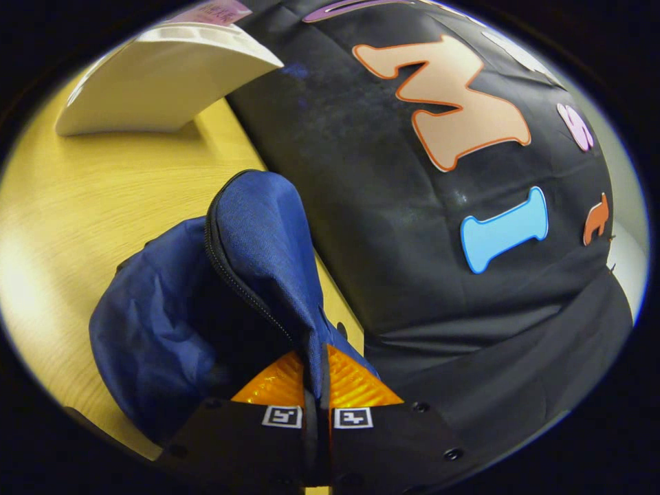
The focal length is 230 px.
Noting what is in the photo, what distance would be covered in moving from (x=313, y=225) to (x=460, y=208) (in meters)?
0.33

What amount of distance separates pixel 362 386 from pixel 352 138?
44.8 centimetres

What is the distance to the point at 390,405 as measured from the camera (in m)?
0.06

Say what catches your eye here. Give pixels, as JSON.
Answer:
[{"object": "schoolbag", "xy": [211, 296]}]

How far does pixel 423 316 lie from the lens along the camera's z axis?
20.93 inches

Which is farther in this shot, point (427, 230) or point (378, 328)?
point (378, 328)

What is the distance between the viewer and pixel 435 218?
0.43 m

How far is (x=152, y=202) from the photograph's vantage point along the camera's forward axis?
160 mm

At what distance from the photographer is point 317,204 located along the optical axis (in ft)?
1.54

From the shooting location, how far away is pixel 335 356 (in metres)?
0.11

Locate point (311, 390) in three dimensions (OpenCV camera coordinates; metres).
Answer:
(-0.008, 0.074, 0.080)

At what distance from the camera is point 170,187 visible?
0.613ft

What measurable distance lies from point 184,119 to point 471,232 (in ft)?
1.89

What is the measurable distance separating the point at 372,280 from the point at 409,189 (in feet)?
0.84

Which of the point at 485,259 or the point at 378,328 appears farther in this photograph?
the point at 378,328

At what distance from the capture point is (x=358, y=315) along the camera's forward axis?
1.912 ft

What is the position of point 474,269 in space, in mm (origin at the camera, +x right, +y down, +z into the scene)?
(351, 56, 448)

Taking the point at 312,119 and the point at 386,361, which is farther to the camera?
the point at 386,361
